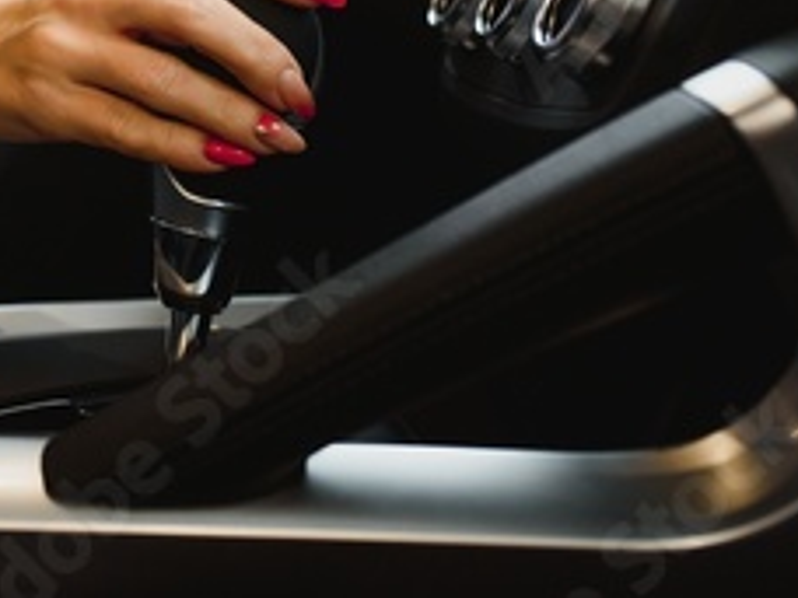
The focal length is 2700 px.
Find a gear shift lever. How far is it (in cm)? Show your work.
Pixel: (215, 194)
Endpoints: (169, 358), (278, 1)
Size in pixels = √((278 − 169)² + (358 − 1)²) = 373 px
Physical size ≈ 13.8 cm
Depth = focal length × physical size ÷ size in pixels = 2700 × 13.8 ÷ 373 = 99.9 cm
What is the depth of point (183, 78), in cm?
94.9
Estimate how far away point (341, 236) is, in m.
1.484
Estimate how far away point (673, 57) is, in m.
0.948
